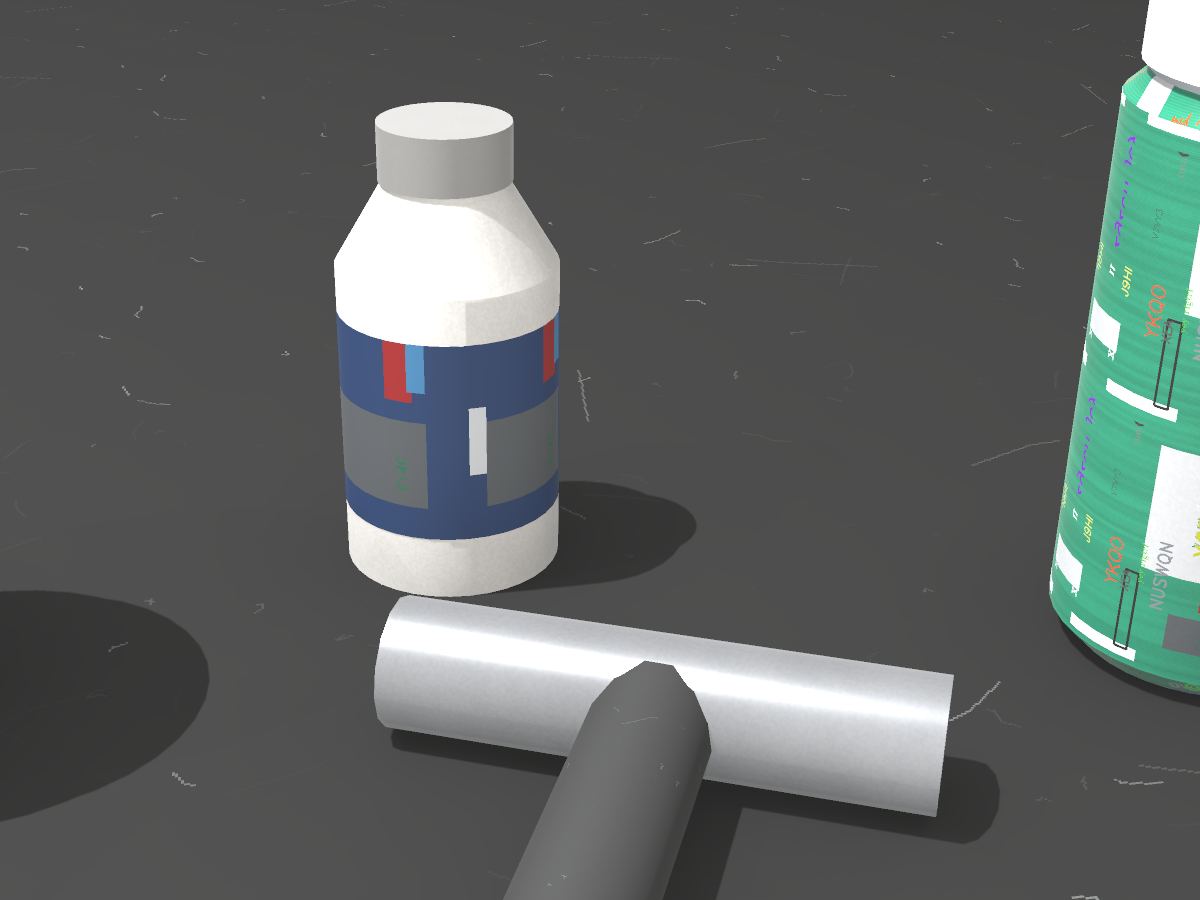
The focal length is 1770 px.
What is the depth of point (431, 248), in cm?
37.7
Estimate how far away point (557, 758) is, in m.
0.353
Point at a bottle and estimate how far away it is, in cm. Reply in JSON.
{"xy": [449, 361], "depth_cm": 38.2}
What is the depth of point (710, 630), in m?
0.397
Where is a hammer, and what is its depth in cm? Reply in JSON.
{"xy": [654, 729], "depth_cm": 32.0}
